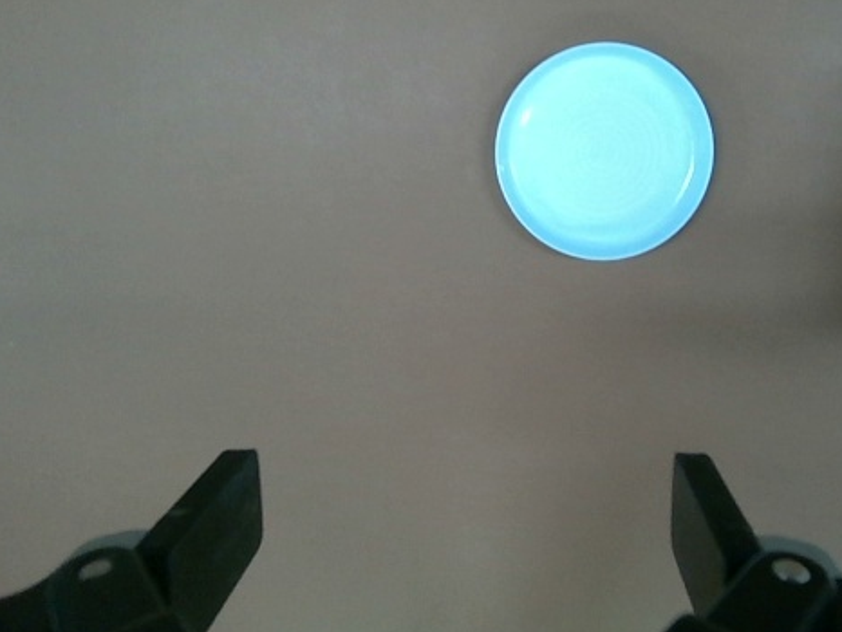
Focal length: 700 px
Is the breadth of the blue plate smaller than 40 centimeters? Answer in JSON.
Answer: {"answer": true}
